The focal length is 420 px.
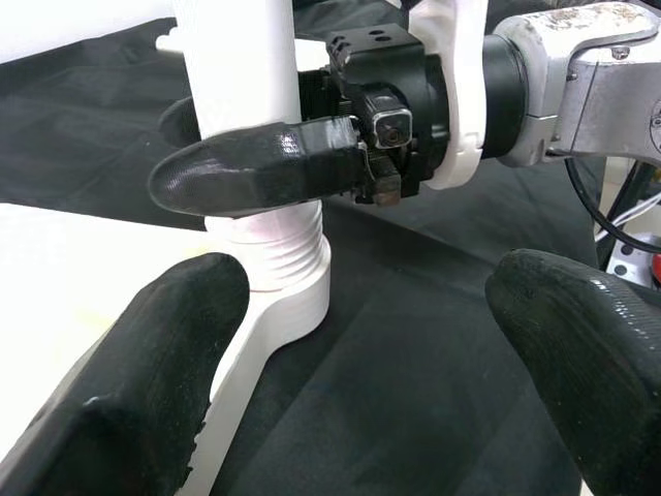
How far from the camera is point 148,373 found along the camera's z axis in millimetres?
60

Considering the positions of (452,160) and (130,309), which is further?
(452,160)

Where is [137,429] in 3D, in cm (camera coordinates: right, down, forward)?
(-2.7, 2.5, 5.7)

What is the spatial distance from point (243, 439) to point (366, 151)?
0.469 ft

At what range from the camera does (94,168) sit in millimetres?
369

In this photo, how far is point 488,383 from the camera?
0.693 ft

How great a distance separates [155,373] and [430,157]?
0.125 metres

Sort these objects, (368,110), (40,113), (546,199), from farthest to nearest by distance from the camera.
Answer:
(40,113)
(546,199)
(368,110)

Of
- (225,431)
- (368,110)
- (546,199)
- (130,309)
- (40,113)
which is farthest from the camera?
(40,113)

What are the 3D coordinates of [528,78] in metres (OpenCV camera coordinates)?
(0.074, -0.064, 0.159)

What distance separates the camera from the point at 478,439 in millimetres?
190

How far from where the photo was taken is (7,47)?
0.525m

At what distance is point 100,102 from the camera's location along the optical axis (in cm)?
47.5

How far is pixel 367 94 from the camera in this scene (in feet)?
0.442

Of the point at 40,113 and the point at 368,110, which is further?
the point at 40,113

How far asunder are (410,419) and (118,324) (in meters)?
0.163

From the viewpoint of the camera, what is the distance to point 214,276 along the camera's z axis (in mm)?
88

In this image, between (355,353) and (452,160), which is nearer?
(452,160)

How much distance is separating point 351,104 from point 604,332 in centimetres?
10.6

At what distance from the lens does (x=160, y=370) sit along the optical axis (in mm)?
62

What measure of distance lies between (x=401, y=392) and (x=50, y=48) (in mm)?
658

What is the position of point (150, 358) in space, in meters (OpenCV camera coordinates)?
(-0.028, 0.017, 0.062)

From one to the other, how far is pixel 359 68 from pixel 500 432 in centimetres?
17.0
